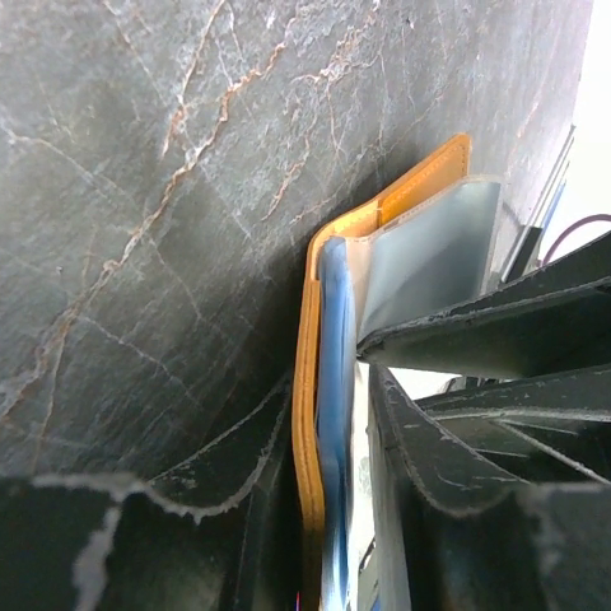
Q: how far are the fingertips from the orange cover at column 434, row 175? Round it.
approximately 0.08 metres

